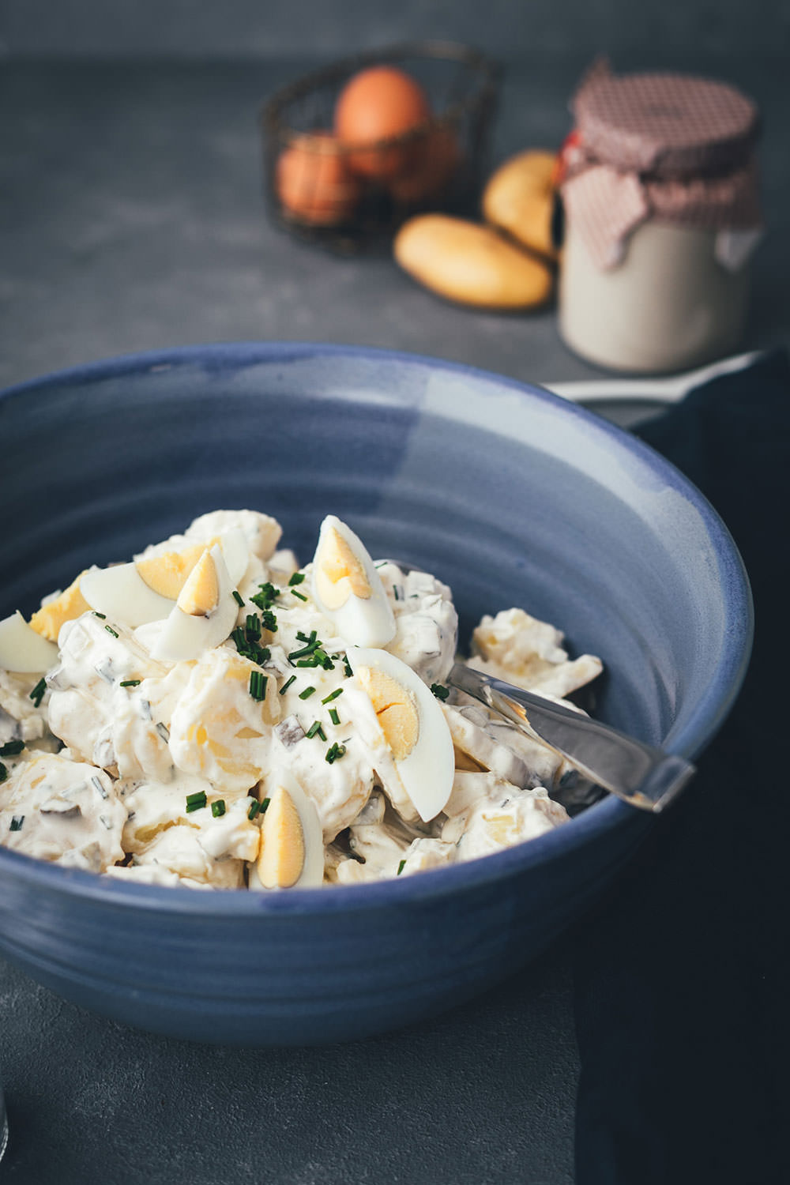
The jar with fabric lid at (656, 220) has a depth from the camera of 79.9 cm.
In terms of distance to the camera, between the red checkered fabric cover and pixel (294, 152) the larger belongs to pixel (294, 152).
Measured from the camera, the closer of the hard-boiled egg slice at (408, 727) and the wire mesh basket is the hard-boiled egg slice.
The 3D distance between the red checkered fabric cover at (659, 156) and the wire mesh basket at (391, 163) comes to 20.0 cm.
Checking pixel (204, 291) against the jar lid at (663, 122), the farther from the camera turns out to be pixel (204, 291).
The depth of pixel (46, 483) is 62.3 cm.
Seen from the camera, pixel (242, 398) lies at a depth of 63.9 cm.
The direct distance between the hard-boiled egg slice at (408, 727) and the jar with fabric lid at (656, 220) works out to 34.2 cm.
